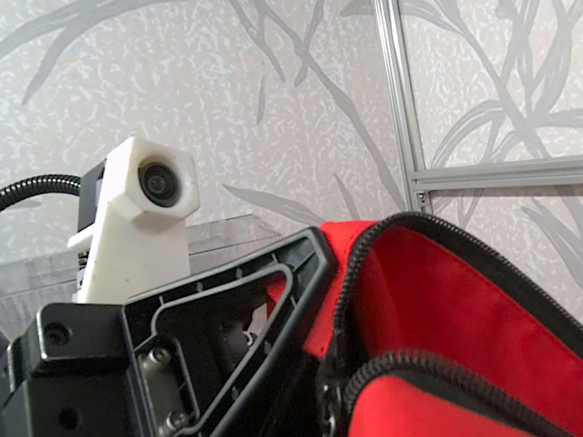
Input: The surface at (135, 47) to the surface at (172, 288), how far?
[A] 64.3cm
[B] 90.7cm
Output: [A]
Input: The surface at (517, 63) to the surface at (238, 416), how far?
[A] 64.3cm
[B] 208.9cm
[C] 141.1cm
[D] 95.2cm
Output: [A]
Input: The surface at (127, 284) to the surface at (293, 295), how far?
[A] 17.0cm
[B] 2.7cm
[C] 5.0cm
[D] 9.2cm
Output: [D]
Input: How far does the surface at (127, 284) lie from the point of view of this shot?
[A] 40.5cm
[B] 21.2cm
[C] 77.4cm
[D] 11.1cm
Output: [B]
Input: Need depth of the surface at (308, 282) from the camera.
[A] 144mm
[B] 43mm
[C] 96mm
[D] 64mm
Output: [A]
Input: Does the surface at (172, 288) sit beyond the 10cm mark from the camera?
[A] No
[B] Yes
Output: [B]
